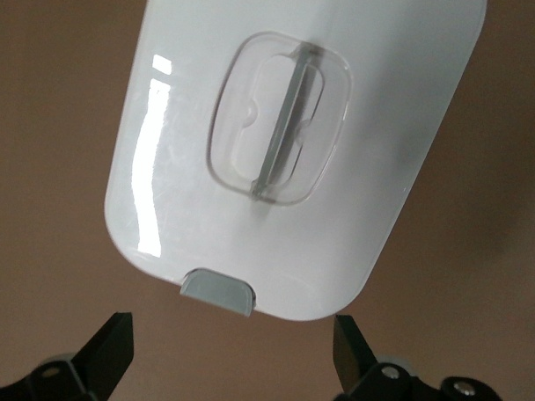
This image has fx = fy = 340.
- Shift the hand to face the handle: how much over and up or down?
- Slide 3.0 cm to the right and 10.7 cm up.
- After a 5 cm push forward along its pointing axis, is the end effector still shy of the handle?
- yes
- how far do my fingers have to go to hit the lid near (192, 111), each way
- It needs 4.0 cm to the left, 11.7 cm up and 11.3 cm forward.
